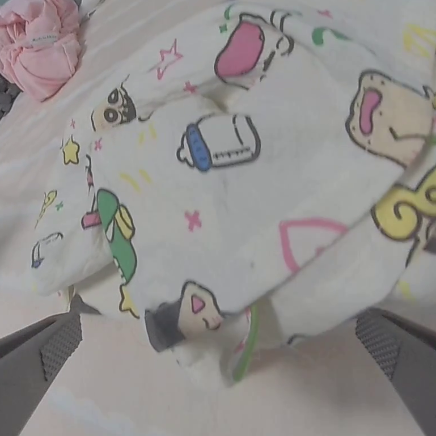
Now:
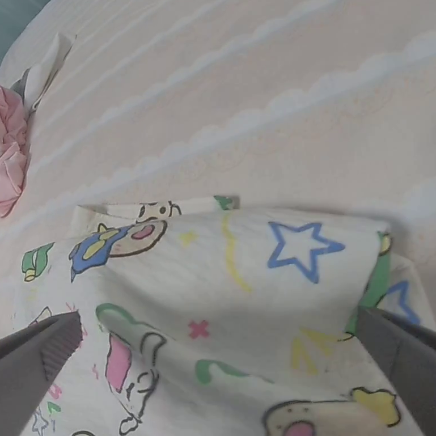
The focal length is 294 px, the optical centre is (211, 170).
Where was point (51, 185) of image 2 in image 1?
[117, 54]
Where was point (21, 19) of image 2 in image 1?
out of view
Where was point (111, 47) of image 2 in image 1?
out of view
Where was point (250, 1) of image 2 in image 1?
out of view
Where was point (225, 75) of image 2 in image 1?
out of view
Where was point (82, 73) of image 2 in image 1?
out of view
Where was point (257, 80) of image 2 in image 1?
out of view
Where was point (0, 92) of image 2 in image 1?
out of view
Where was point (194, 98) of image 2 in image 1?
out of view
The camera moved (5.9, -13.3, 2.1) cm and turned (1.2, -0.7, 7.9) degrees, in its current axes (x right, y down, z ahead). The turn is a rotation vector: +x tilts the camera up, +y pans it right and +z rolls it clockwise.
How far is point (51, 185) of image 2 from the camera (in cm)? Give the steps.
Match in image 1: (117, 54)
Lens distortion: too large to triangulate
Estimated depth ≈ 31.6 cm
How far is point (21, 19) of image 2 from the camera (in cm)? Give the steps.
Match in image 1: out of view, so can't triangulate
Estimated depth ≈ 133.1 cm
